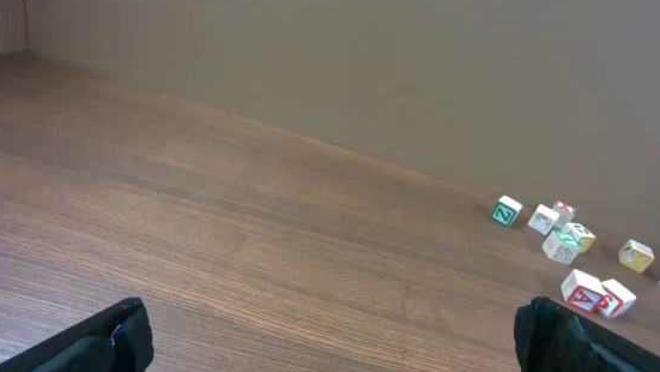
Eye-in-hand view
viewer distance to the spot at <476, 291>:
41 cm
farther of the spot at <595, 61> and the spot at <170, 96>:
the spot at <170, 96>
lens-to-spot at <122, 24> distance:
60 cm
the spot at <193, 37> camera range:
59 cm
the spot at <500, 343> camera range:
35 cm
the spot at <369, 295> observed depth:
36 cm
